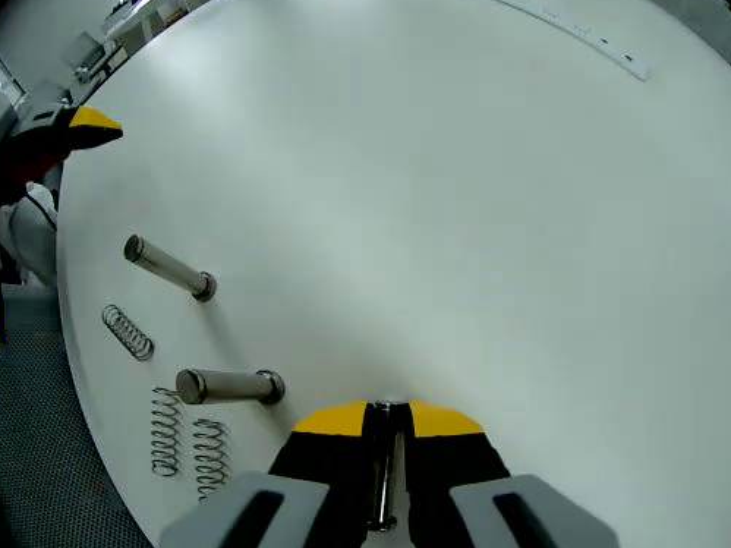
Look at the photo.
What's the depth of the surface at (194,306) in this frame in millimeters? Roughly is fine. 160 mm
Answer this for the image: the surface at (219,223) closer to the camera than the surface at (482,6)? (Y/N) Y
Check whether the surface at (219,416) lies at a greater depth than the surface at (175,200). (Y/N) N
Compare the depth of the surface at (583,273) and the surface at (311,172). Which is farther? the surface at (311,172)
distance the surface at (219,223) and the surface at (219,416)
In millimeters, please. Roughly is fine. 112 mm
How far apart, point to point, are the surface at (482,6) and the surface at (311,172) in millimeters? Roughly is fine. 286 mm
